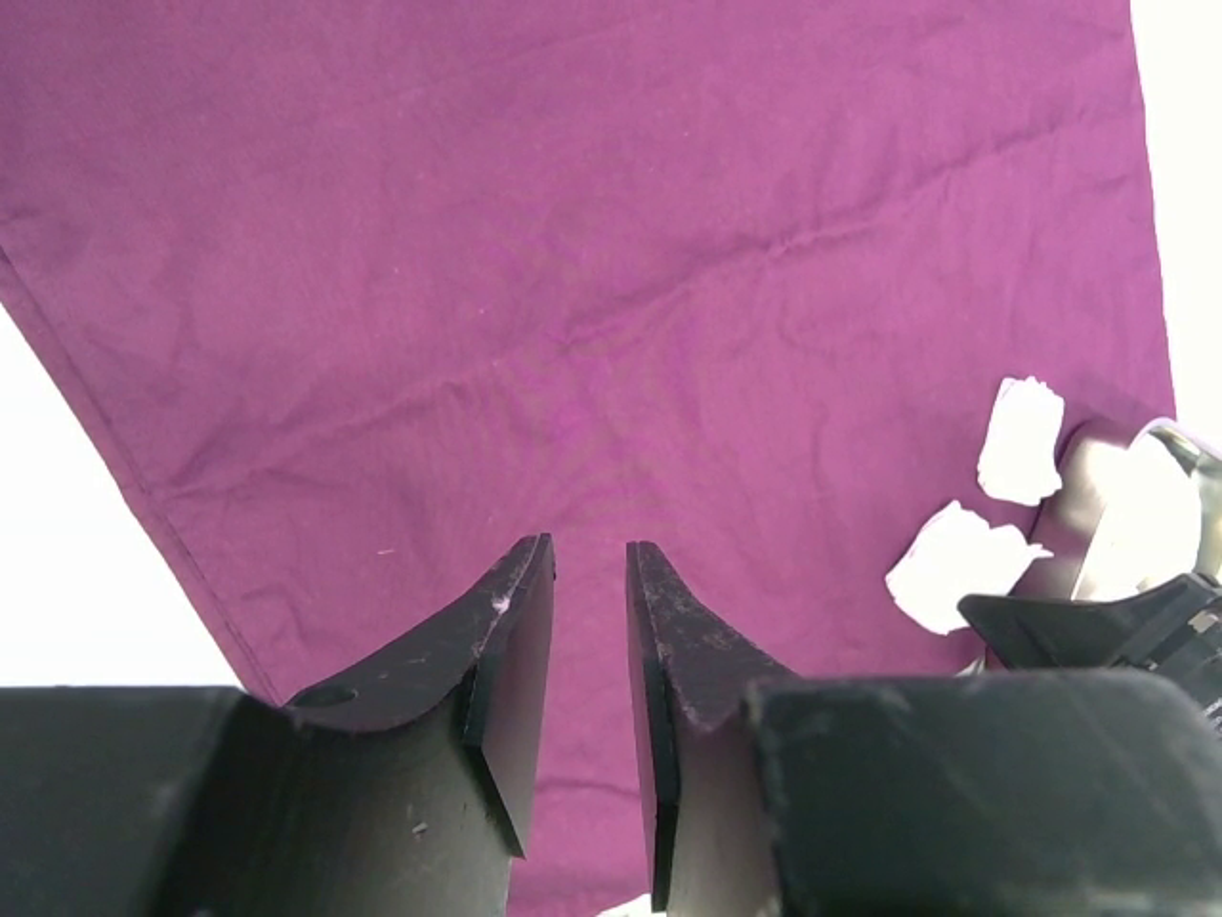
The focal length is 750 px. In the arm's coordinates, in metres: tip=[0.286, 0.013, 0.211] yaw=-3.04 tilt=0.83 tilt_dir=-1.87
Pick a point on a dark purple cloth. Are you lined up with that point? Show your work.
Dark purple cloth: pixel (392, 287)
Going straight down, the gripper lands at: (429, 447)
Error right in the image ≈ -0.013 m
Error up in the image ≈ 0.070 m
Image right, in the arm's axes = (cos(yaw), sin(yaw)) = (cos(-3.04), sin(-3.04)) = (-0.995, -0.101)
Image up, in the arm's axes = (-sin(yaw), cos(yaw)) = (0.101, -0.995)
Move = error right * image right + error up * image up = -0.013 * (-0.995, -0.101) + 0.070 * (0.101, -0.995) = (0.020, -0.068) m
Target = tip + move = (0.286, 0.013) + (0.020, -0.068) = (0.306, -0.055) m
Length of the move = sqrt(0.020^2 + (-0.068)^2) = 0.071 m
Lined up (within 0.02 m)? 0.071 >= 0.02, so no
